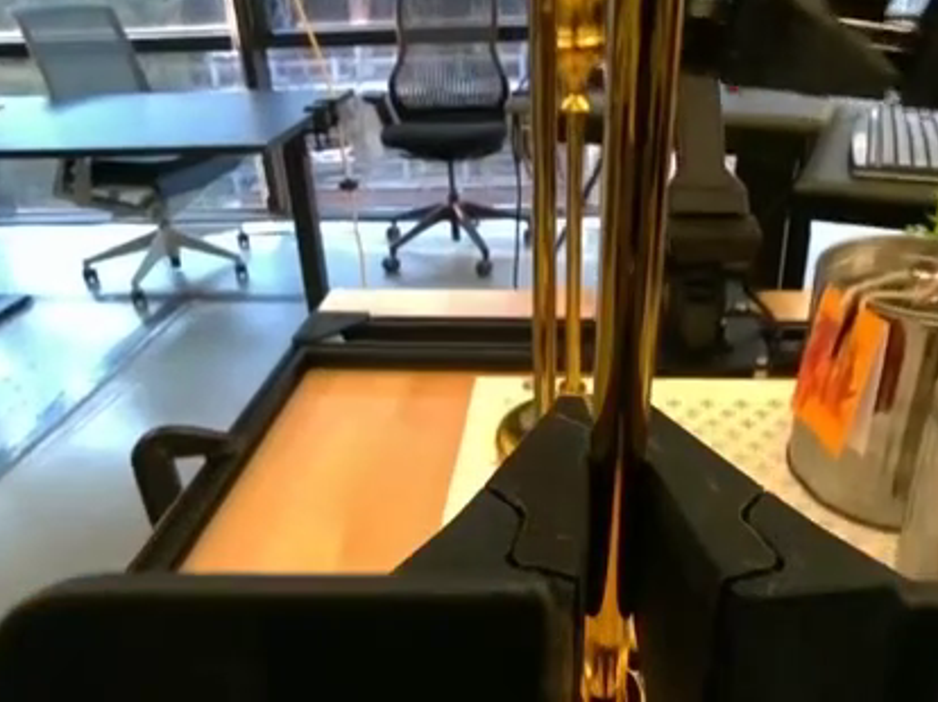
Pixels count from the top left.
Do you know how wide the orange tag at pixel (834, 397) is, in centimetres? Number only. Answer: 2.5
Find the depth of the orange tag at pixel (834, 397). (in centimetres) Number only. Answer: 25.8
